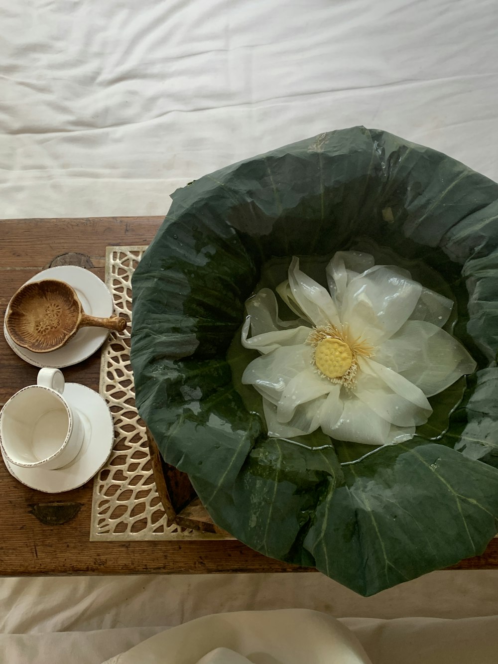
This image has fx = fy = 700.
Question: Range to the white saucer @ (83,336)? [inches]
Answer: Approx. 31.5 in

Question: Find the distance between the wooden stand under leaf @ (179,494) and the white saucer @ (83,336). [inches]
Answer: Approx. 8.5 in

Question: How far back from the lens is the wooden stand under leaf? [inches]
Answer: Approx. 28.3 in

